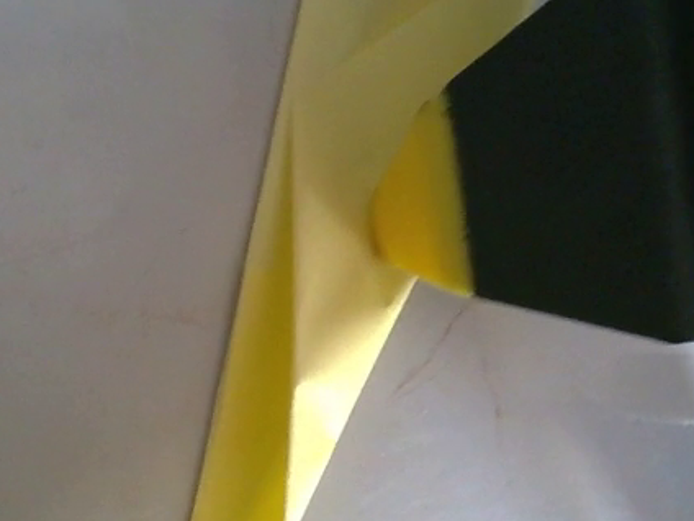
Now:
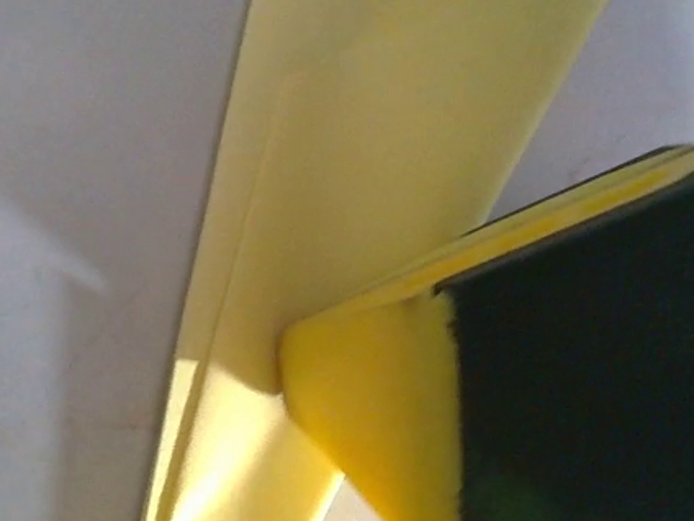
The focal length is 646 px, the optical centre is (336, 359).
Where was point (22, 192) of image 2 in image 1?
[119, 167]
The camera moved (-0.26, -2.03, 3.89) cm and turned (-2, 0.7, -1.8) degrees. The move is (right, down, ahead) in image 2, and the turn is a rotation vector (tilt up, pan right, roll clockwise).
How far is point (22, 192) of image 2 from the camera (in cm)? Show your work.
In image 1: (119, 167)
Lens distortion: small
With the camera's turn undone = (119, 167) rotated by (2, -0.7, 1.8) degrees = (114, 134)
Disparity in x = 114 - 22 = 92 px
Pixels from centre = 114 - 336 = -222 px
Depth = (focal length * move right - pixels from centre * move ahead) / disparity = (646 * (-0.26) - (-222) * 3.89) / 92 = (-167.96 - (-863.58)) / 92 = 695.62 / 92 = 7.6 cm
